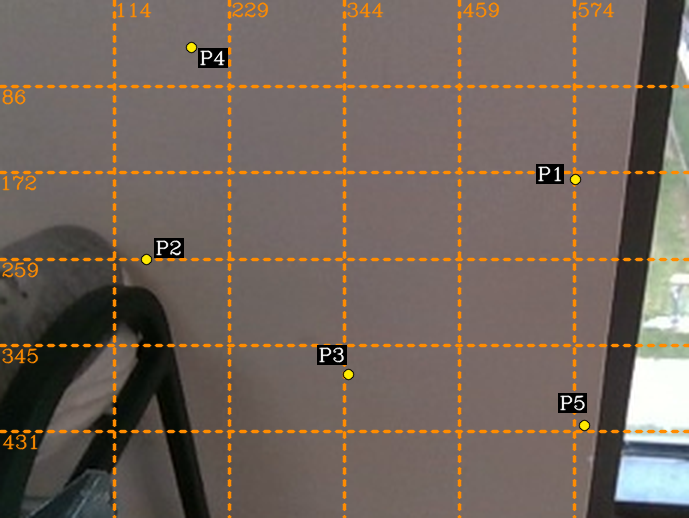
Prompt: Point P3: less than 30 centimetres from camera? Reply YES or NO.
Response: NO

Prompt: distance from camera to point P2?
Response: It's roughly 53.3 centimetres from the lens.

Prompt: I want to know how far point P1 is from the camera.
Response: 47.9 centimetres from the camera.

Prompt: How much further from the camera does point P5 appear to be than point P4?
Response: 8.5 centimetres farther.

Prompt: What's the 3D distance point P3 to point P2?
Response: ~13.4 centimetres

